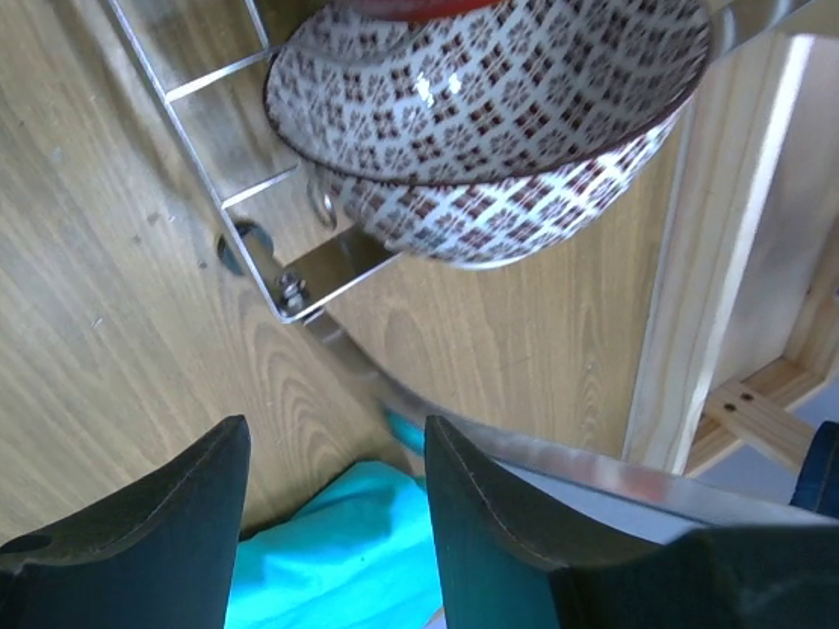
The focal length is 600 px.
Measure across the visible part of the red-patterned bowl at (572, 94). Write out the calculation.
Real size ≈ 8.8 cm
Opposite edges: (292, 147), (679, 109)
Size in pixels = sqrt((679 - 292)^2 + (147 - 109)^2) = 389 px
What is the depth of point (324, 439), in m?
0.35
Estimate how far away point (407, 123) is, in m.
0.21
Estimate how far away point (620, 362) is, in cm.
47.5
